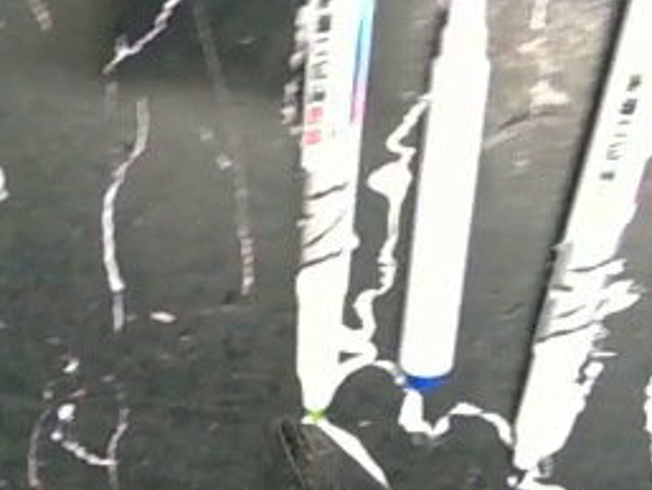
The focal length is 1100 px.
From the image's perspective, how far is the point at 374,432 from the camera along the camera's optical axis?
25.3cm

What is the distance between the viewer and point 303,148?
21.9cm

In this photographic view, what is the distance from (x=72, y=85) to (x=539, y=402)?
12.1 centimetres

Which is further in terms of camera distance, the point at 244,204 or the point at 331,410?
the point at 331,410

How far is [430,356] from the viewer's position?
0.240m

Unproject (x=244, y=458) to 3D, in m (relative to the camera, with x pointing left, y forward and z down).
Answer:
(0.019, 0.257, 0.050)

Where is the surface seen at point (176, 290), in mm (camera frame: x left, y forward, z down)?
(33, 235, 10)

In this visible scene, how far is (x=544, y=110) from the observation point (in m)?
0.216

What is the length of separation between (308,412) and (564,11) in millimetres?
101

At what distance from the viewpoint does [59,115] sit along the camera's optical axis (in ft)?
0.710

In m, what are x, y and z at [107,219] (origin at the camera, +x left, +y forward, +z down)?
(0.046, 0.227, -0.005)

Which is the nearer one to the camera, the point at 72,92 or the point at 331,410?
the point at 72,92

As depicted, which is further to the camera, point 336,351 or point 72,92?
point 336,351

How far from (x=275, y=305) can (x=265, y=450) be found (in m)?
0.040

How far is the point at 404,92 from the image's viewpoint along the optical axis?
21.5 centimetres

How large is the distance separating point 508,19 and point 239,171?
0.058 meters

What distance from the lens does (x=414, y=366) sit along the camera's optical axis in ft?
0.794

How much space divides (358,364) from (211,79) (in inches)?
2.82

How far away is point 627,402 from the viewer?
0.816 feet

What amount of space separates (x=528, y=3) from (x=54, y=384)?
13.0cm

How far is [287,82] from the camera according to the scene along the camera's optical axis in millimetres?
213
